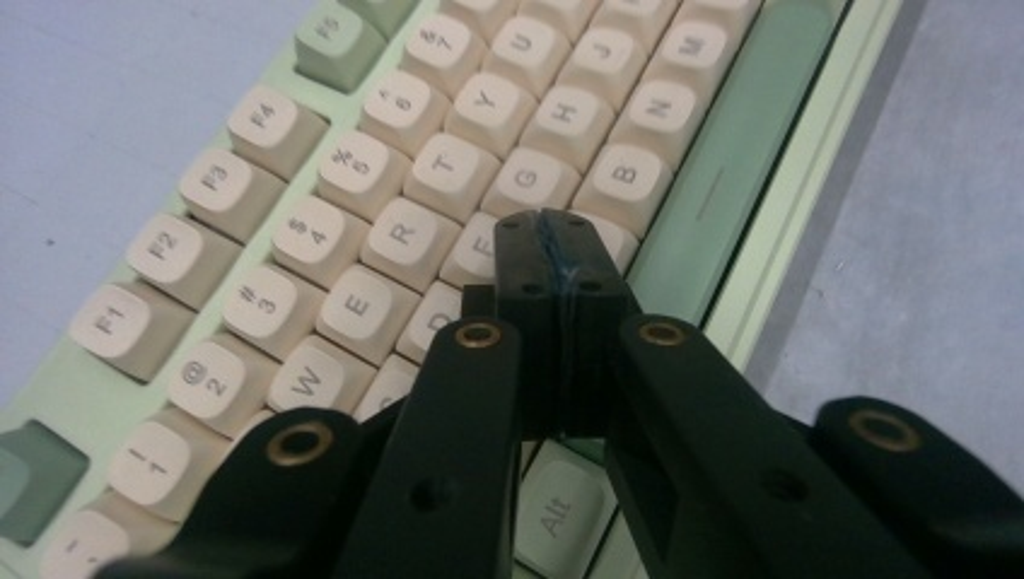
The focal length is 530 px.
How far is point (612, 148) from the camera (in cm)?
11.7
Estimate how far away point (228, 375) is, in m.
0.11
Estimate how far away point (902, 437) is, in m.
0.06
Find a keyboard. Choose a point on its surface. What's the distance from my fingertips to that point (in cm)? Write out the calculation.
Where the fingertips would meet: pixel (535, 267), depth ≈ 10.8 cm
Keyboard: pixel (646, 114), depth ≈ 11.8 cm
Ahead = object depth - fingertip depth = 11.8 - 10.8 = 1.0 cm
Right of the fingertips ≈ 2.5 cm
Down from the fingertips ≈ -3.5 cm
Straight-line distance = sqrt(ahead^2 + right^2 + down^2) = sqrt(1.0^2 + 2.5^2 + (-3.5)^2) = 4.4 cm
